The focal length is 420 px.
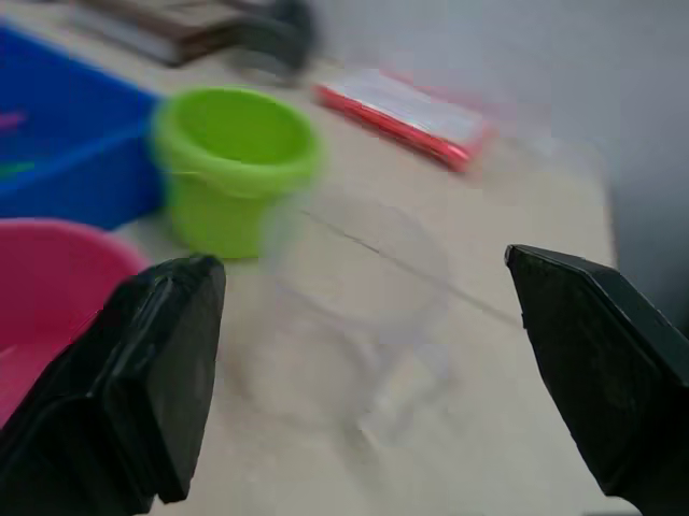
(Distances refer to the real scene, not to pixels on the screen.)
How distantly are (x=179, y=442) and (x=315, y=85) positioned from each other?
57.5 cm

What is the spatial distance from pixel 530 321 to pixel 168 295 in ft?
0.239

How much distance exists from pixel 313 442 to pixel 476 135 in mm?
426

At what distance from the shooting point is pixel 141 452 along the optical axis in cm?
6.0

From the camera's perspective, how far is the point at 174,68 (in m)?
0.524

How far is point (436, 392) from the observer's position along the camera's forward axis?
0.253 meters

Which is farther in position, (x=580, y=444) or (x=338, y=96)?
(x=338, y=96)

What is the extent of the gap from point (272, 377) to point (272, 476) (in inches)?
2.10

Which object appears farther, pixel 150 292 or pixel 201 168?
pixel 201 168

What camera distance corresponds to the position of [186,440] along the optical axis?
0.224 feet

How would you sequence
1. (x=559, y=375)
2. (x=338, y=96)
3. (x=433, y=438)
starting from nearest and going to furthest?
(x=559, y=375), (x=433, y=438), (x=338, y=96)

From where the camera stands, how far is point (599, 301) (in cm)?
6.6

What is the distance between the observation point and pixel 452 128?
20.39 inches

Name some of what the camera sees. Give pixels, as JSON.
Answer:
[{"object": "cup", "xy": [361, 312]}]

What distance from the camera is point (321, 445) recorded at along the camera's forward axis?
21.8 cm

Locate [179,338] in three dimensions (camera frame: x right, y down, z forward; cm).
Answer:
(-2.6, 1.3, 6.5)

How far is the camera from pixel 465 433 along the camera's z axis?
0.236 meters

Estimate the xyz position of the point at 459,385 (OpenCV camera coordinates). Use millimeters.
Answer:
(71, 81, 259)
